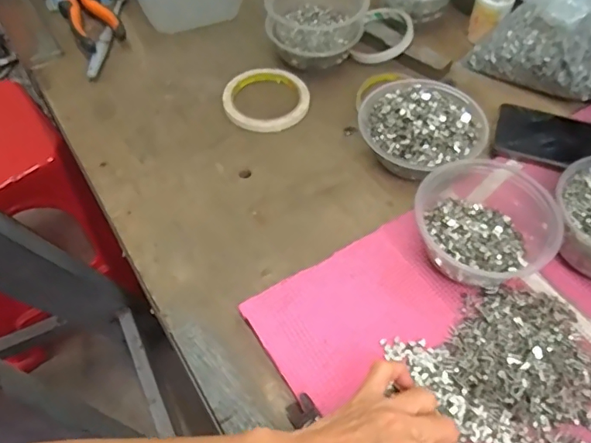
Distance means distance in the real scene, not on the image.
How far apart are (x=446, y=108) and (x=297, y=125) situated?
0.163m

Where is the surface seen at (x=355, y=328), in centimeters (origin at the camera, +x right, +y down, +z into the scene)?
(5.0, 8.8, 42.6)

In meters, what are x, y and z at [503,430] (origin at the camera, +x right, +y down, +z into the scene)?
(0.151, 0.151, 0.375)

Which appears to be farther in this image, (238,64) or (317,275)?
(238,64)

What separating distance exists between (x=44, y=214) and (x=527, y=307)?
1052 mm

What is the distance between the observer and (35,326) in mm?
1018

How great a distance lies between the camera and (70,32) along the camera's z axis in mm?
658

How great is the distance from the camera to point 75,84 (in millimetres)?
615

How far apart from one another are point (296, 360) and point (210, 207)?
0.183 meters

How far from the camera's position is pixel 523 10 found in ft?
1.938

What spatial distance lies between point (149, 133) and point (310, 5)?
24.8 cm

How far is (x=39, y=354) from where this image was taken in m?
1.110

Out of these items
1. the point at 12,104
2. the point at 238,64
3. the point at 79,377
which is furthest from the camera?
the point at 79,377

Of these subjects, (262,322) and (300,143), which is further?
(300,143)

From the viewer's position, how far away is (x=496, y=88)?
619 mm

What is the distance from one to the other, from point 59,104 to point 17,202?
1.256 ft

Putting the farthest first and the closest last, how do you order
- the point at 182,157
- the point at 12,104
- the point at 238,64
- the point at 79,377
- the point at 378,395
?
the point at 79,377 > the point at 12,104 > the point at 238,64 > the point at 182,157 > the point at 378,395

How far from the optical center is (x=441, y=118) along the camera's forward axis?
49.5 centimetres

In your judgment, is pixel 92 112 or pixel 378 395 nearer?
pixel 378 395

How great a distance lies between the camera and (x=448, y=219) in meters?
0.455

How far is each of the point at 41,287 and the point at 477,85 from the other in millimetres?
754

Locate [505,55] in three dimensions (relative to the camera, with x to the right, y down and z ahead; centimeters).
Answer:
(24.1, -19.1, 59.7)

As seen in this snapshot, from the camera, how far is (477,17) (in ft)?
2.079
